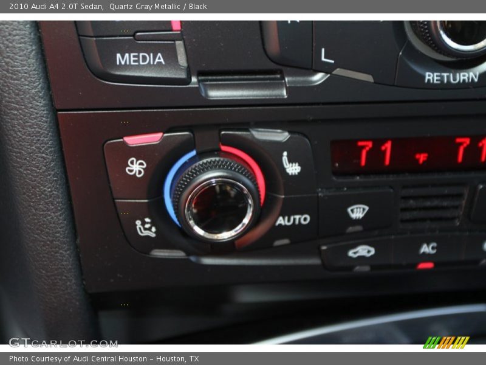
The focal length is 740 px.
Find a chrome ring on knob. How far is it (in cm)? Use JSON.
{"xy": [224, 233], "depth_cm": 22.8}
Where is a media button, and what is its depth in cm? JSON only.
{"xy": [136, 61], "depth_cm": 21.6}
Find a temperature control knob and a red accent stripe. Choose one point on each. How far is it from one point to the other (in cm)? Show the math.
Temperature control knob: at (215, 198), depth: about 22.4 cm
Red accent stripe: at (251, 166), depth: about 23.3 cm
Difference in the image plane: about 1.5 cm
Depth difference = 23.3 - 22.4 = 0.9 cm
Total distance = sqrt(difference in the image plane^2 + depth difference^2) = sqrt(1.5^2 + 0.9^2) = 1.7 cm
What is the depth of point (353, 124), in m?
0.231
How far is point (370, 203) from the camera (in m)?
0.241
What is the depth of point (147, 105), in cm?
22.2
